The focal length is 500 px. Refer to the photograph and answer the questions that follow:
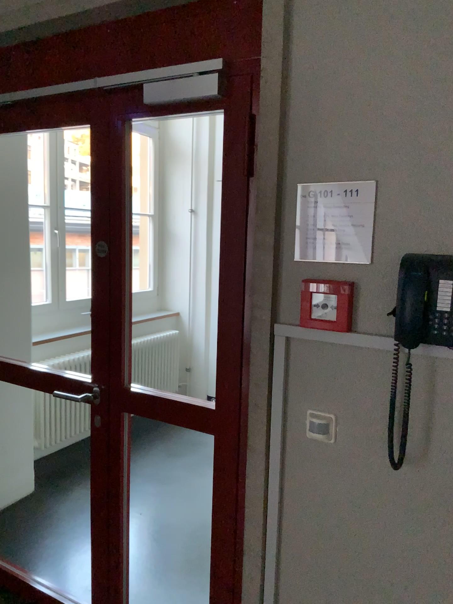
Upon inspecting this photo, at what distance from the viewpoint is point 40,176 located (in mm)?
3736

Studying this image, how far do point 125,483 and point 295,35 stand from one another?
1629 millimetres

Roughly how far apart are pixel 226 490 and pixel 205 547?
4.05 feet

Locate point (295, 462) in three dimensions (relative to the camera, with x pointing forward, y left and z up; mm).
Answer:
(1480, -204, -491)

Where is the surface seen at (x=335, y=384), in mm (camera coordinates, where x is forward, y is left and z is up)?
(1398, -304, -248)

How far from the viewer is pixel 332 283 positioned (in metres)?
1.36

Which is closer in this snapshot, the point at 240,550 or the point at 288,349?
the point at 288,349

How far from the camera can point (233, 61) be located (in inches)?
59.1

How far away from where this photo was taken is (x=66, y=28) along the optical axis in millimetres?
1800

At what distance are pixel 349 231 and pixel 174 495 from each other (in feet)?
7.98

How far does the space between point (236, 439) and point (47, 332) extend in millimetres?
2479

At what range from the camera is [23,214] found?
291 cm

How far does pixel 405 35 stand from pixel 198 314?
149 inches

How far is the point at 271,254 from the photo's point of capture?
1419mm

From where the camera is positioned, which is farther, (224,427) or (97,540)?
(97,540)

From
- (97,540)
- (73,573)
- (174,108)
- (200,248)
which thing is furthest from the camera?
(200,248)

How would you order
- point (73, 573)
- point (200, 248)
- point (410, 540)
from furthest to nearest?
point (200, 248) → point (73, 573) → point (410, 540)

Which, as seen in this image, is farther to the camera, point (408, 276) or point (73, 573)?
point (73, 573)

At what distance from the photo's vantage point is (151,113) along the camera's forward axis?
5.40 feet

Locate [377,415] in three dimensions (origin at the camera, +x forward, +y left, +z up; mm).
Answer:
(1340, -404, -319)

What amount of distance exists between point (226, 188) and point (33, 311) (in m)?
2.52

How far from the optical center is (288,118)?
4.59 feet

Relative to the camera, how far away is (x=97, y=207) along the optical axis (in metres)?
1.82
